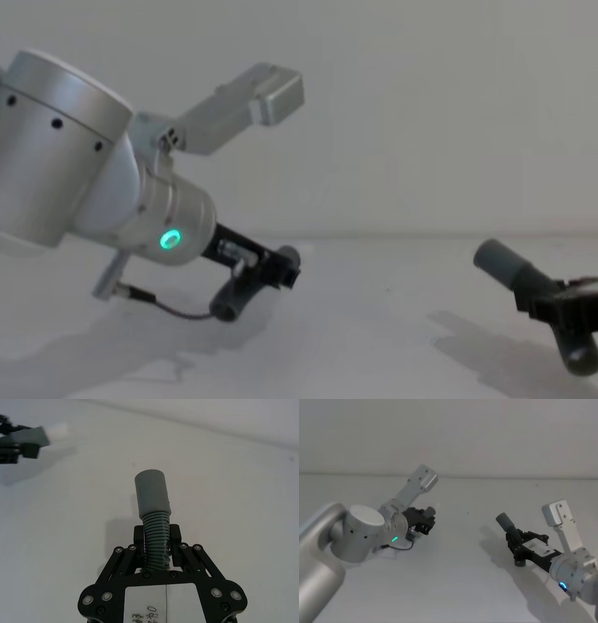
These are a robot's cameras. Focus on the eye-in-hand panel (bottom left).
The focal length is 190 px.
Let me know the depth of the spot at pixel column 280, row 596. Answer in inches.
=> 6.9 inches, roughly.
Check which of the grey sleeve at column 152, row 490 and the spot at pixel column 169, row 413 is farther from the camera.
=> The more distant is the spot at pixel column 169, row 413.
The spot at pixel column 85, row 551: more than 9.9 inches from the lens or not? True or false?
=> false
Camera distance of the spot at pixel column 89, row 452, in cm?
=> I'd estimate 27.1 centimetres.
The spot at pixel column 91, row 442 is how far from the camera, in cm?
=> 28.5 centimetres.
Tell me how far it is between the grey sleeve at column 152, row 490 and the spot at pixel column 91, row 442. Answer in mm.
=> Close to 168 millimetres.
